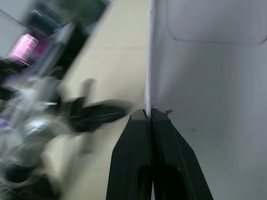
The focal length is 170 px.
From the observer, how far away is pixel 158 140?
0.07 meters

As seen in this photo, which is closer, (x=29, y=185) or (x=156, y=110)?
(x=156, y=110)

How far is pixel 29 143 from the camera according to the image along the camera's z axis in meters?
0.27

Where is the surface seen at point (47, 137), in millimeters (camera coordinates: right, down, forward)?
(-136, 62, 266)

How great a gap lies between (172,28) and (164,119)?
0.09 metres

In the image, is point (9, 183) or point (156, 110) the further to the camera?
point (9, 183)

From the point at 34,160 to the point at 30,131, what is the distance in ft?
0.21

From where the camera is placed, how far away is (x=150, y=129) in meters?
0.07

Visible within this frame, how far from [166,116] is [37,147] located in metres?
0.27

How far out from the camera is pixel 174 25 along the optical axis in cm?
13.1

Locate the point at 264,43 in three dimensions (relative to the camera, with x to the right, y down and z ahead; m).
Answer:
(0.113, -0.048, 0.138)

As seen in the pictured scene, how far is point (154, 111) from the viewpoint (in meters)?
0.08

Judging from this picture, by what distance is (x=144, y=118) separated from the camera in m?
0.08

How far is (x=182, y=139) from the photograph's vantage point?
0.07 meters

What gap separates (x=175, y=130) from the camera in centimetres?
7.1
